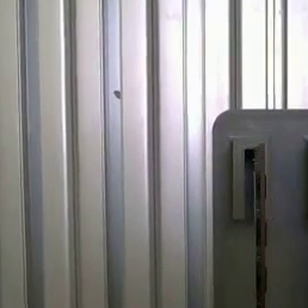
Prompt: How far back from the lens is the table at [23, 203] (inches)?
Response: 9.4 in

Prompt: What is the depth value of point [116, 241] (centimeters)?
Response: 23.3 cm

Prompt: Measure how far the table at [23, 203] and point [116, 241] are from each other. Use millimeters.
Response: 49 mm

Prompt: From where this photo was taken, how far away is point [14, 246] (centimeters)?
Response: 23.9 cm

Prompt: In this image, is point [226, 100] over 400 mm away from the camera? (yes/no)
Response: no

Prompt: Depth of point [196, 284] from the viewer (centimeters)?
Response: 22.6 cm

